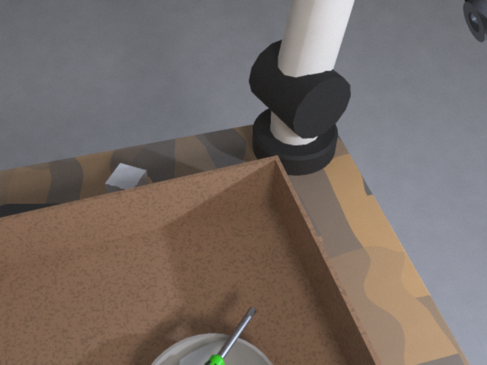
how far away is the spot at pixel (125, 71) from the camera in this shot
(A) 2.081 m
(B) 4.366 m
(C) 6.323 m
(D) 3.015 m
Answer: A
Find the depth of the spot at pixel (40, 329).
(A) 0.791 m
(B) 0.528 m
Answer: B
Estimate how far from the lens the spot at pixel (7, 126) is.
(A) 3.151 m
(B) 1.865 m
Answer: B
